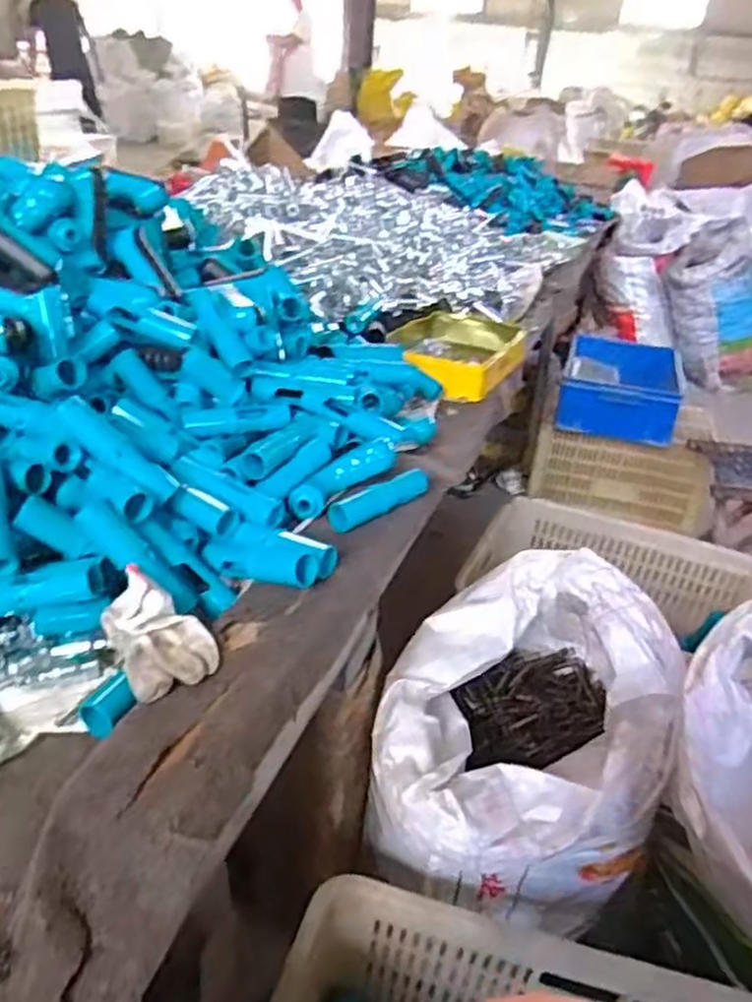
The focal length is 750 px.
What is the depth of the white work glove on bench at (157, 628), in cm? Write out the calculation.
Edge pixels: (129, 564), (188, 686)
Actual size ≈ 10.2 cm
Size in the image = √((188 − 129)² + (686 − 564)²) = 136 px
Depth = focal length × actual size / size in the image = 750 × 10.2 / 136 = 56.2 cm
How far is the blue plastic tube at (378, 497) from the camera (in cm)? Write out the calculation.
Edge pixels: (329, 523), (428, 476)
Actual size ≈ 11.4 cm
Size in the image = √((428 − 329)² + (523 − 476)²) = 110 px
Depth = focal length × actual size / size in the image = 750 × 11.4 / 110 = 77.7 cm
